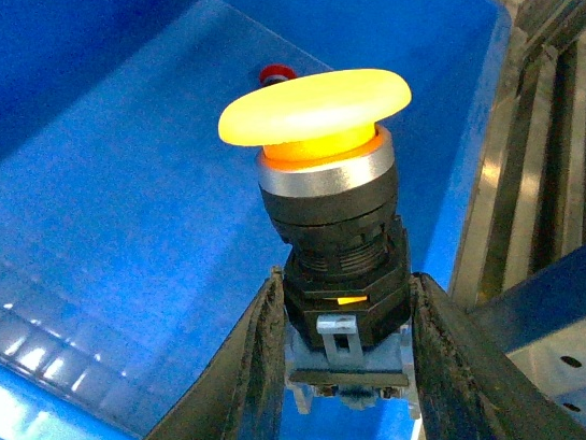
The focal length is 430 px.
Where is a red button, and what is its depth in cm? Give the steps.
Pixel: (276, 73)
Opposite edges: (258, 77), (292, 68)
Apparent size = √((292 - 258)² + (77 - 68)²) = 35 px
Physical size ≈ 3.9 cm
Distance = focal length × physical size / apparent size = 430 × 3.9 / 35 = 47.9 cm
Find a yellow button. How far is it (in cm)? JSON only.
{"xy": [319, 115], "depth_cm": 7.8}
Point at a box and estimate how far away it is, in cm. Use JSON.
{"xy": [132, 202], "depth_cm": 36.0}
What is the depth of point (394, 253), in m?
0.095
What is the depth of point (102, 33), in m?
0.405
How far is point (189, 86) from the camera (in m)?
0.443
